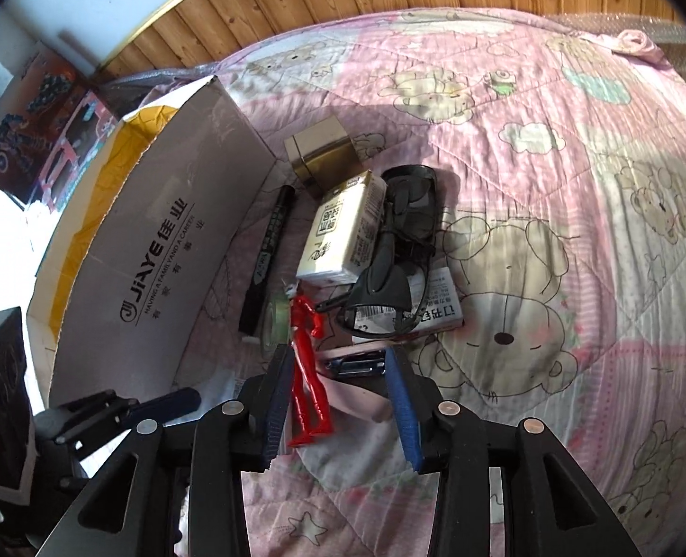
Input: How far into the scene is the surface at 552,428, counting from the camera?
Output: 5.1 in
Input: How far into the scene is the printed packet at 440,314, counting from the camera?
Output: 6.6 in
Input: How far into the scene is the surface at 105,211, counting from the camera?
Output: 11.9 in
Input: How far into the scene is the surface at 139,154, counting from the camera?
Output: 12.5 in
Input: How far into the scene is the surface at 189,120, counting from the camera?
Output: 7.2 in
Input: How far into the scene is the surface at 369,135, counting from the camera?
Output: 10.2 in
